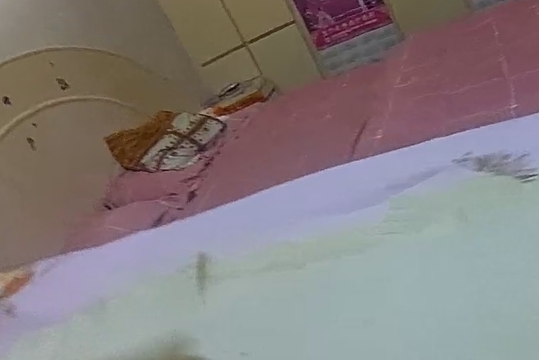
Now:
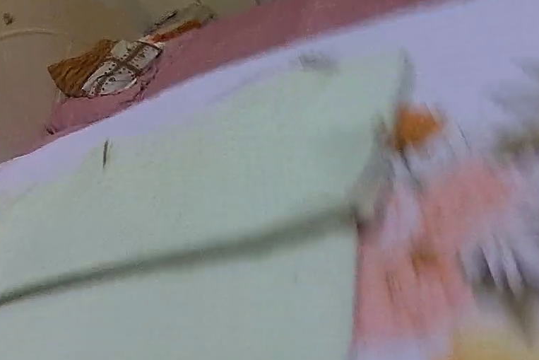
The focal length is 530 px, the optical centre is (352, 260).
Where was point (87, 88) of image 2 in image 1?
[147, 162]
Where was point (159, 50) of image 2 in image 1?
[223, 124]
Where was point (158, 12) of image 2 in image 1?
[219, 83]
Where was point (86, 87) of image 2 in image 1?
[146, 160]
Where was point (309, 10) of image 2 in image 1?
[386, 85]
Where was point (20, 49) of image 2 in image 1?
[75, 116]
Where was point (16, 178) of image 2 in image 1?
[72, 284]
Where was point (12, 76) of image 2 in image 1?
[67, 144]
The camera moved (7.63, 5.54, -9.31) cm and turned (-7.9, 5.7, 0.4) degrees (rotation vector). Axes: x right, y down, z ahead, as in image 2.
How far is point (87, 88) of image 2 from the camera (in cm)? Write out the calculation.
Same point in image 1: (147, 162)
Lens distortion: too large to triangulate
Depth ~ 159.6 cm
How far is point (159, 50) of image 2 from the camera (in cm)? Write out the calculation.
Same point in image 1: (223, 124)
Lens distortion: too large to triangulate
Depth ~ 179.0 cm
